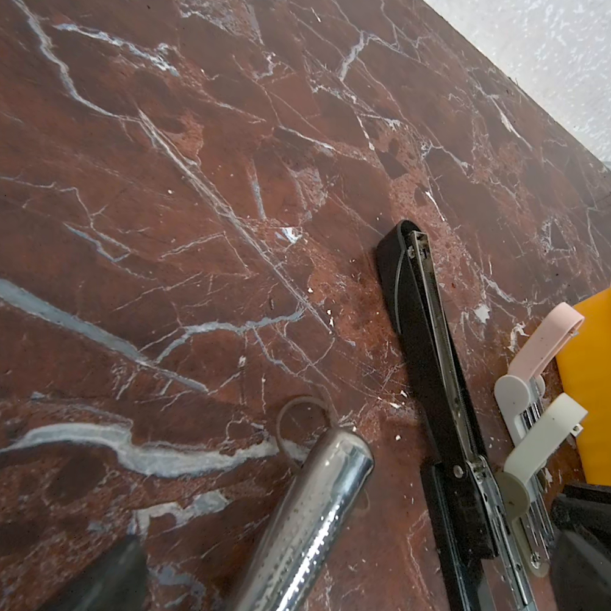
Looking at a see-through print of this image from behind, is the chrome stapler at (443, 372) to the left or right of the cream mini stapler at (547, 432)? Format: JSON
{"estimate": "right"}
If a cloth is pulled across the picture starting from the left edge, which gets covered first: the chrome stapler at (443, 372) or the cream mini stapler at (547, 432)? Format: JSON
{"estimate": "the chrome stapler"}
